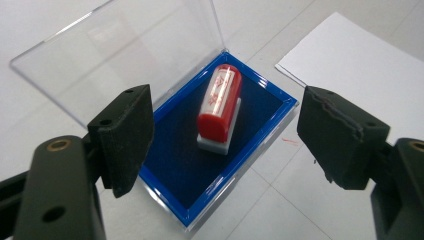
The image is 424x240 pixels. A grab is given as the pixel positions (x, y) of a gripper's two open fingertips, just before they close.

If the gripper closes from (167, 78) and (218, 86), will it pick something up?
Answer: No

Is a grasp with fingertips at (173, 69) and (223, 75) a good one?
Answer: No

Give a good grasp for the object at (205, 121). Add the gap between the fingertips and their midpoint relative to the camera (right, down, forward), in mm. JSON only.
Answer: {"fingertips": [[191, 109], [249, 122]], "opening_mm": 44, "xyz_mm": [6, -3, 161]}

